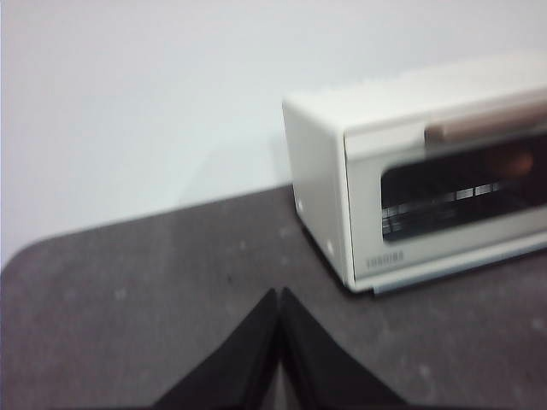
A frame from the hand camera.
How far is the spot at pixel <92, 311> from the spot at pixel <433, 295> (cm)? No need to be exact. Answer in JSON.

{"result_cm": 40}

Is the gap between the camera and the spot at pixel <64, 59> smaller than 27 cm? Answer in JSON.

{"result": false}

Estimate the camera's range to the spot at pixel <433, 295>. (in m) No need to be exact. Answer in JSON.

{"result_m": 0.42}

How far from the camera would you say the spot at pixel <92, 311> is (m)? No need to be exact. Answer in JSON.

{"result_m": 0.48}

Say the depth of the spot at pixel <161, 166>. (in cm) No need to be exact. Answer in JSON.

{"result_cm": 68}

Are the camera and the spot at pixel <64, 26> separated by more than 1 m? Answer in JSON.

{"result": false}

